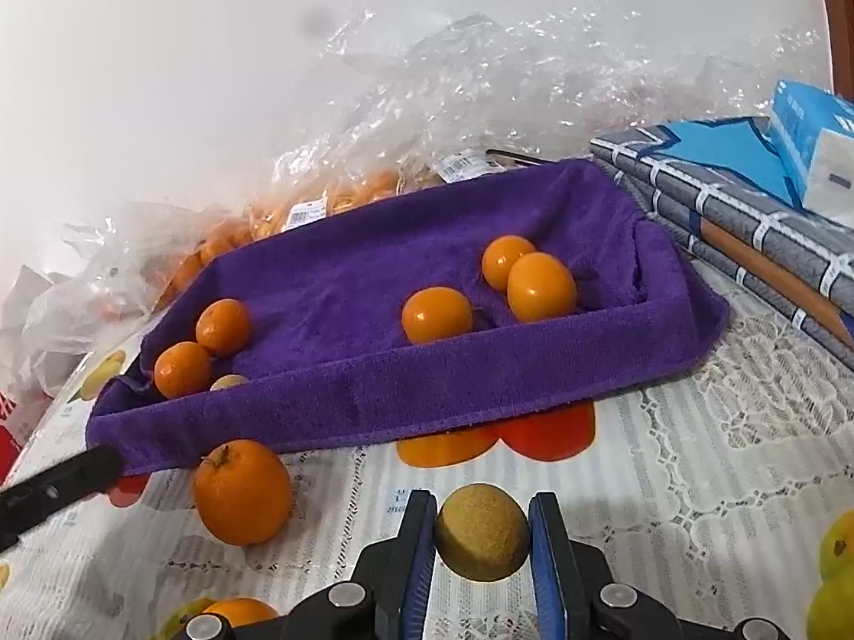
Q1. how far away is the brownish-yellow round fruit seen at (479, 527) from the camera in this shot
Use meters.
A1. ~0.104 m

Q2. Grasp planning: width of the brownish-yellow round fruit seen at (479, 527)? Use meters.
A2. ~0.022 m

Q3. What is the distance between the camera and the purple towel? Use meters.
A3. ~0.186 m

